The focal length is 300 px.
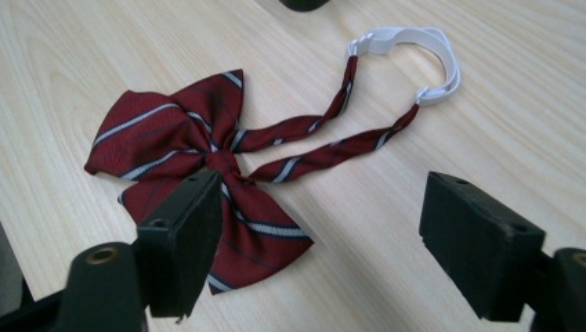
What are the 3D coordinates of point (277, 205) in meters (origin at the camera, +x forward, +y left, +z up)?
(0.154, 0.008, -0.020)

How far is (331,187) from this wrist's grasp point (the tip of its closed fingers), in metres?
0.061

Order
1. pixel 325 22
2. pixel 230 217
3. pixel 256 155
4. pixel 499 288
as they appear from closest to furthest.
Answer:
pixel 499 288 < pixel 230 217 < pixel 256 155 < pixel 325 22

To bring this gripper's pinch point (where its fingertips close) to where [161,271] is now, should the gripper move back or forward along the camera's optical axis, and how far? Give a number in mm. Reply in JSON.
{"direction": "back", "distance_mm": 47}

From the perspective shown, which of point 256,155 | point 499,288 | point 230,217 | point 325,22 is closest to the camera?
point 499,288

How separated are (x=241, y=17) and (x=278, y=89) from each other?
6.8 centimetres

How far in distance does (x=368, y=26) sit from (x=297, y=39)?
0.049 metres

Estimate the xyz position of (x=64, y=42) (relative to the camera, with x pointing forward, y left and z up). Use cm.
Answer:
(22.3, 17.1, 9.2)

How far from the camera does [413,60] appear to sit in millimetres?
193

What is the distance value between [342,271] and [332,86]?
0.367 feet

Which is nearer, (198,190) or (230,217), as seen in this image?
(198,190)

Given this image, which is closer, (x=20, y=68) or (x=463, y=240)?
(x=463, y=240)

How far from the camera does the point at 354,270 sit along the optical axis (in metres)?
0.156

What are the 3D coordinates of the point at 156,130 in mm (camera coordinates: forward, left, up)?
(171, 77, 20)

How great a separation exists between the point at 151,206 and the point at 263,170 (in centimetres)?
6.2

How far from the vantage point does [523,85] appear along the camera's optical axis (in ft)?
0.599

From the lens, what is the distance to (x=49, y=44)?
0.732 ft

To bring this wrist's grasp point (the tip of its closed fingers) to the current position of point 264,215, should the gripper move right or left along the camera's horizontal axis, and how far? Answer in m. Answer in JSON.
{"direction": "left", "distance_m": 0.023}

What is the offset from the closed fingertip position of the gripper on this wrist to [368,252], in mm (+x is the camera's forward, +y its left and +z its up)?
(46, -31, -39)

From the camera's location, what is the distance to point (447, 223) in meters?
0.086

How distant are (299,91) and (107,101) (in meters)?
0.130

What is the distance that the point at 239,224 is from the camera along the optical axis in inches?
6.19

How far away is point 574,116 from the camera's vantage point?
173mm

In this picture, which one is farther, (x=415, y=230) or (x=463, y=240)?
(x=415, y=230)

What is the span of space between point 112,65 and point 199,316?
17.8 centimetres

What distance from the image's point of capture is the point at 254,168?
179 millimetres

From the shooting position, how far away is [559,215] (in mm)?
157
